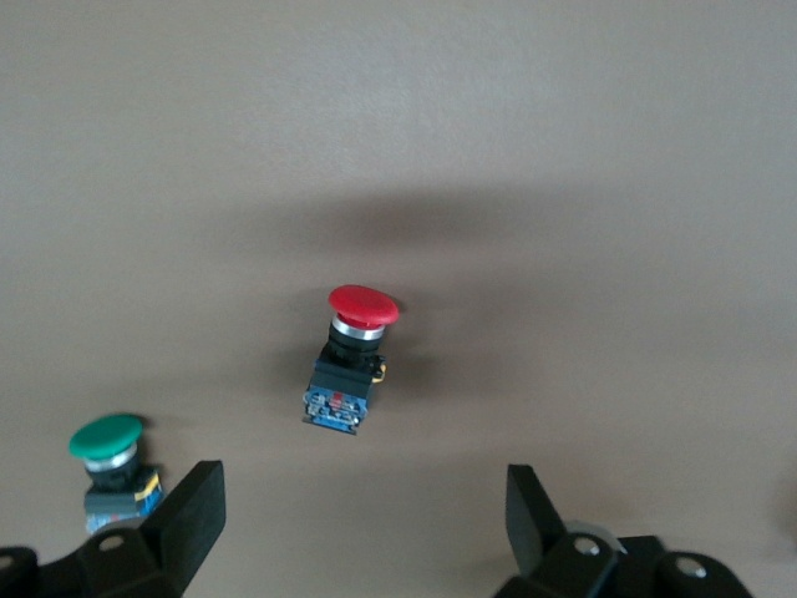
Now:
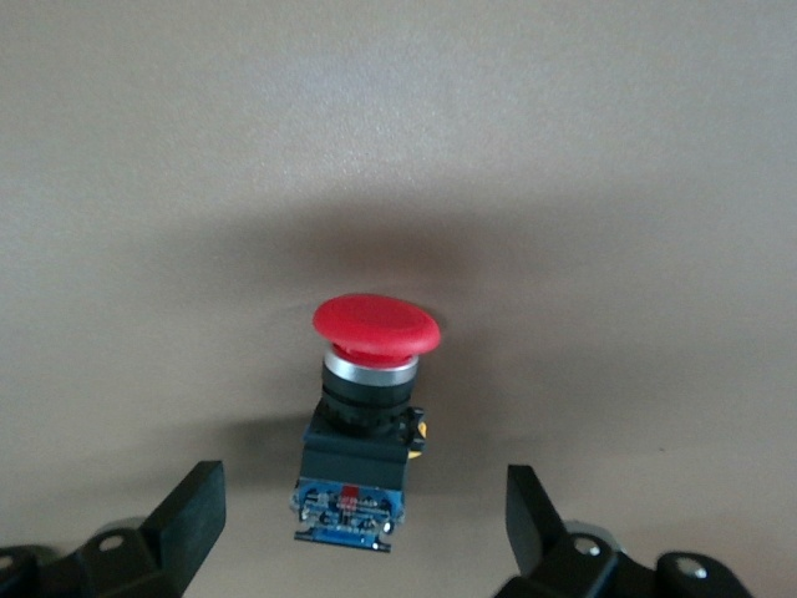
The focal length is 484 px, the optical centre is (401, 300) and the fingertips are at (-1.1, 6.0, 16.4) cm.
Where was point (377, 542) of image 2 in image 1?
[350, 428]
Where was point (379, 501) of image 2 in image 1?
[353, 404]
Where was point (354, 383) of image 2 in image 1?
[346, 335]
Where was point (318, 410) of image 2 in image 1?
[324, 349]
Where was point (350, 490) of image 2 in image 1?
[337, 395]
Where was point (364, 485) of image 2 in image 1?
[345, 393]
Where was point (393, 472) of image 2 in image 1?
[362, 389]
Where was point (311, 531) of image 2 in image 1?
[312, 417]
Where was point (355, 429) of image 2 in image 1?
[344, 362]
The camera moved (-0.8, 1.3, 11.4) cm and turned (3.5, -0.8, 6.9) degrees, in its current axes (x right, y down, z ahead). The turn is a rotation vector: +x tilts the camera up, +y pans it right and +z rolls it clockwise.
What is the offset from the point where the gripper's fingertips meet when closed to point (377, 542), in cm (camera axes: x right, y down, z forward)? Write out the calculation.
Same point in image 1: (350, 428)
Lens distortion: small
Corrected for the turn = (350, 428) rotated by (-3.5, 0.8, -6.9) degrees = (374, 465)
Disparity in y = 465 - 542 = -77 px
Pixels from centre = 465 - 300 = 165 px
Depth = (focal length * move down - pixels from centre * move ahead) / disparity = (484 * 1.3 - 165 * 11.4) / (-77) = (629.2 - 1881) / (-77) = -1251.8 / (-77) = 16.3 cm
Right of the camera = (x - centre x) * depth / focal length = (377 - 401) * 16.3 / 484 = -0.8 cm
Down from the camera = (y - centre y) * depth / focal length = (542 - 300) * 16.3 / 484 = 8.2 cm
From the fingertips = (right, down, depth) - fingertips = (-0.8, 8.2, 16.3) - (-1.1, 6.0, 16.4) = (0.3, 2.2, -0.1) cm
Between the fingers? no
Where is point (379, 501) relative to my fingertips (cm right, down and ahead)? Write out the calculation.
Same point in image 1: (353, 404)
Lens distortion: small
Corrected for the turn = (353, 404) rotated by (-3.5, 0.8, -6.9) degrees = (374, 440)
Disparity in y = 440 - 501 = -61 px
Pixels from centre = 440 - 300 = 140 px
Depth = (focal length * move down - pixels from centre * move ahead) / disparity = (484 * 1.3 - 140 * 11.4) / (-61) = (629.2 - 1596) / (-61) = -966.8 / (-61) = 15.8 cm
Right of the camera = (x - centre x) * depth / focal length = (379 - 401) * 15.8 / 484 = -0.7 cm
Down from the camera = (y - centre y) * depth / focal length = (501 - 300) * 15.8 / 484 = 6.6 cm
From the fingertips = (right, down, depth) - fingertips = (-0.7, 6.6, 15.8) - (-1.1, 6.0, 16.4) = (0.4, 0.6, -0.6) cm
Between the fingers? yes
